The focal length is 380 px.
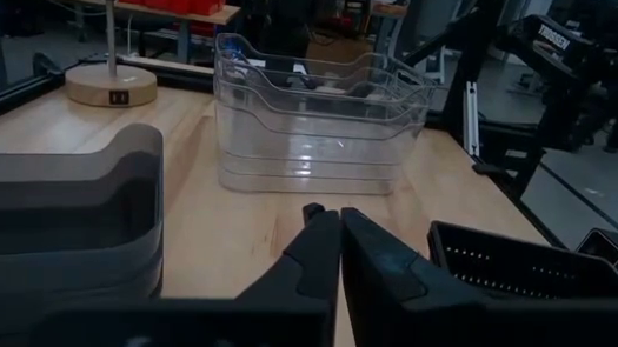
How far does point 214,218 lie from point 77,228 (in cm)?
13.0

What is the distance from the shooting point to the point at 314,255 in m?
0.075

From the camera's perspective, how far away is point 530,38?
2.861 ft

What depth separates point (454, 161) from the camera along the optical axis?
26.08 inches

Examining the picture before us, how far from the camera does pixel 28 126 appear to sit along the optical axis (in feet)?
1.643

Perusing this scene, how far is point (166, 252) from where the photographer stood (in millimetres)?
344

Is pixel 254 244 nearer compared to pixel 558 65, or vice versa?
pixel 254 244

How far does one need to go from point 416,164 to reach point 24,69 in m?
3.349

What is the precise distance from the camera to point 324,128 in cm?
43.7

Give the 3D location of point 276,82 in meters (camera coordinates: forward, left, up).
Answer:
(0.430, 0.037, 0.103)

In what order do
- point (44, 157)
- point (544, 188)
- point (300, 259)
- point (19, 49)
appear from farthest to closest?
point (19, 49) → point (544, 188) → point (44, 157) → point (300, 259)

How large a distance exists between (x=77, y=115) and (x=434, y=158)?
571 millimetres

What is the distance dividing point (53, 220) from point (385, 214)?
34.0cm

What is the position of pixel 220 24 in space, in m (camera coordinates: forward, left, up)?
(1.999, 0.469, 0.795)

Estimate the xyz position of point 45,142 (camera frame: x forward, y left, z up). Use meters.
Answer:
(0.471, 0.329, 0.038)

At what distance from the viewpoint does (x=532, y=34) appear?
0.876 m

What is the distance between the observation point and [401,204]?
0.499 m

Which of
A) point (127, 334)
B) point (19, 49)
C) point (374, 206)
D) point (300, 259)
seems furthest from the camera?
point (19, 49)

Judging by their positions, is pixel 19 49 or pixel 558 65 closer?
pixel 558 65

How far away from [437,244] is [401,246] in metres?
0.253

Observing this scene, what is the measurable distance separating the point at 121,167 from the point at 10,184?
0.081 m

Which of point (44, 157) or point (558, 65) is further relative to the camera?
point (558, 65)

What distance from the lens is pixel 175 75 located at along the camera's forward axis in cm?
75.2
